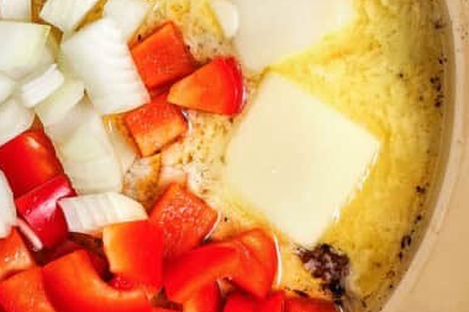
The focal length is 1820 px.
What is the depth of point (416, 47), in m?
0.51
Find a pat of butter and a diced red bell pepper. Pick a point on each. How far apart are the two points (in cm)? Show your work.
Pat of butter: at (296, 159), depth ≈ 50.2 cm
Diced red bell pepper: at (93, 299), depth ≈ 48.9 cm
Offset across the image ≈ 6.7 cm
Depth offset = 50.2 - 48.9 = 1.3 cm
Straight-line distance = √(offset across the image² + depth offset²) = √(6.7² + 1.3²) = 6.8 cm
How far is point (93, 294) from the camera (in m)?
0.49
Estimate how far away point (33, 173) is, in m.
0.50
